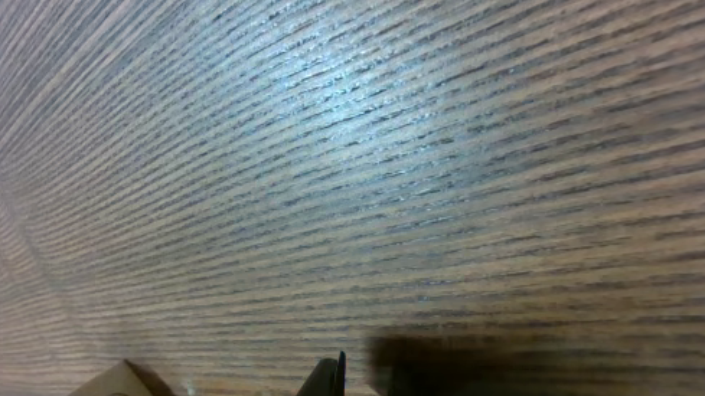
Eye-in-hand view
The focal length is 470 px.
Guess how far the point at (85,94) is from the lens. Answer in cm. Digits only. 12.4
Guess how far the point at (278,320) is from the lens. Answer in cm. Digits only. 11.0
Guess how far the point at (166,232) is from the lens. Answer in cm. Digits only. 12.5
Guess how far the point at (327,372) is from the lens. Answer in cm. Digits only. 8.4
